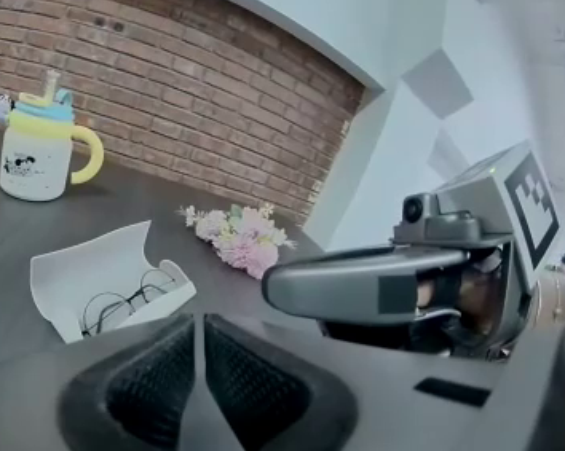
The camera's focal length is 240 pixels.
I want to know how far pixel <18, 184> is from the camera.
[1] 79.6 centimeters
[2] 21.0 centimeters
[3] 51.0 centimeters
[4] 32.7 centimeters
2
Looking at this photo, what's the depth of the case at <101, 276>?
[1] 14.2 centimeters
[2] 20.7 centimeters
2
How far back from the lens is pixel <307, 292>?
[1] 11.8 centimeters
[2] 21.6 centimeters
1
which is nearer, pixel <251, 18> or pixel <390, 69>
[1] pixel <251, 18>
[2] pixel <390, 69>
1
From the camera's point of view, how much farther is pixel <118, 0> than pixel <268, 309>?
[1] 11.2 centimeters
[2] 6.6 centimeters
1
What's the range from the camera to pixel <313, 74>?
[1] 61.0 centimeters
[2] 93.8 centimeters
2
